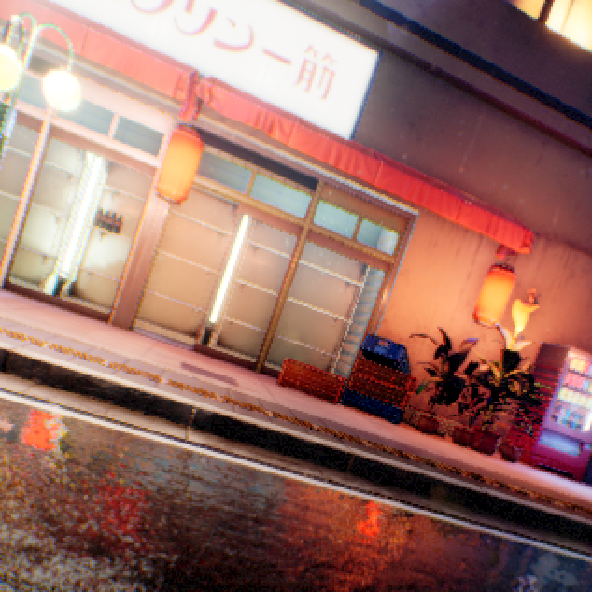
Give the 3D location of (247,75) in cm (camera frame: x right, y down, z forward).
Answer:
(-65, -313, 970)

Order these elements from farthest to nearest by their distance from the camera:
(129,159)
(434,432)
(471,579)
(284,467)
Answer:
(129,159) > (434,432) > (284,467) > (471,579)

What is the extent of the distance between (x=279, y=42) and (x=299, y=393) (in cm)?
523

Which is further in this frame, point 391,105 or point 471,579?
point 391,105

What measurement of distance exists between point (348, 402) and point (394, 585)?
619 centimetres

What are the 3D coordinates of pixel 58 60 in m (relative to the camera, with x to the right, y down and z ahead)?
(-3.15, -3.05, 9.22)

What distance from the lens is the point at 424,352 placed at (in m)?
9.85

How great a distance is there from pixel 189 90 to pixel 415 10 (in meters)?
3.90

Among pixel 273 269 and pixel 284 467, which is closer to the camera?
pixel 284 467

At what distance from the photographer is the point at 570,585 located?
3700mm

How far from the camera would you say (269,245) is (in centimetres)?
1138

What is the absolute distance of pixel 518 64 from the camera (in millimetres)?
10125

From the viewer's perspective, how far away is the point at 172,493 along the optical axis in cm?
312

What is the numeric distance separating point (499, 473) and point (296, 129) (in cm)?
525

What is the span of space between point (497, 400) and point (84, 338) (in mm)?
6351

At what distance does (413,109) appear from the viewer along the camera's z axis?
10142 mm

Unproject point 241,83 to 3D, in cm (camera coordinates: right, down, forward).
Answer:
(-73, -302, 969)

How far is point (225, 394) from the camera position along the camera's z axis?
590cm

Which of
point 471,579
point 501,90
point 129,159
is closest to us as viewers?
point 471,579

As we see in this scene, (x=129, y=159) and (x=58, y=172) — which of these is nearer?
(x=129, y=159)

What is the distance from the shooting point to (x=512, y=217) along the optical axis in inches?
386

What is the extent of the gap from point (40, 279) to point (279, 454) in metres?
7.39

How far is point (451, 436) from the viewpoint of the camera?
381 inches
